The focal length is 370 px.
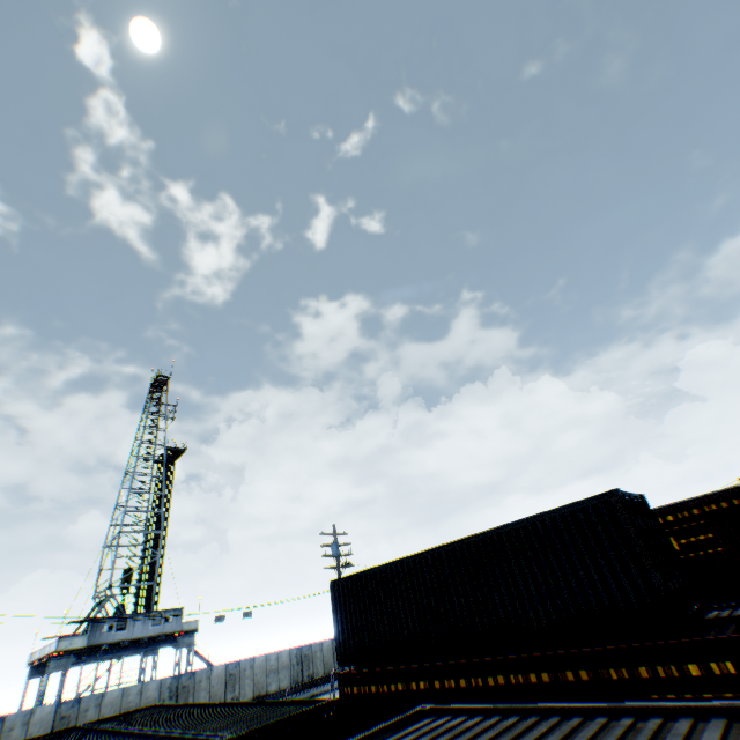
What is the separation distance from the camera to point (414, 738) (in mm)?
5168

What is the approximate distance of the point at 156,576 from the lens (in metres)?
36.5

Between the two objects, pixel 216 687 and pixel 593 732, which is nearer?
pixel 593 732

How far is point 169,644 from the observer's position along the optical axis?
32.7 meters

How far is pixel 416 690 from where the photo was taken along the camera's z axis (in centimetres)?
1072

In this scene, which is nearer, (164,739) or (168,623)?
(164,739)

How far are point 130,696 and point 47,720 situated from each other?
4.48m

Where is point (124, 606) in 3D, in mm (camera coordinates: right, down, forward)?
(-23616, 22727, 35562)

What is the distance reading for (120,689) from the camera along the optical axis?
25844mm

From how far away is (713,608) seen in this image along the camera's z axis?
1034 cm

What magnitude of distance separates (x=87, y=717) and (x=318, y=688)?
17365 mm

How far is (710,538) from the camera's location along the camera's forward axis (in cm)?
1355

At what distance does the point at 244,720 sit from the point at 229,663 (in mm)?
28834

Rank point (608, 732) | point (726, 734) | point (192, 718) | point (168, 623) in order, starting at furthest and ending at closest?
point (168, 623) > point (192, 718) > point (608, 732) > point (726, 734)

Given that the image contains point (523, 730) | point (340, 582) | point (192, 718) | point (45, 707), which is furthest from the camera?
point (45, 707)

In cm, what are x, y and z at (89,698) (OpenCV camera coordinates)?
(-1870, 2193, 2467)

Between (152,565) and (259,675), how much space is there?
1550 centimetres

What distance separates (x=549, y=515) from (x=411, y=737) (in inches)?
278

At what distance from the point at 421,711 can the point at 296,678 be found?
119 feet

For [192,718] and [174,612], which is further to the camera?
[174,612]

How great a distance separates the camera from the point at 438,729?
529cm

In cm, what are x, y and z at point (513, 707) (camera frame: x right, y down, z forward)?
(204, 479, 525)

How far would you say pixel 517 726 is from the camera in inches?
187
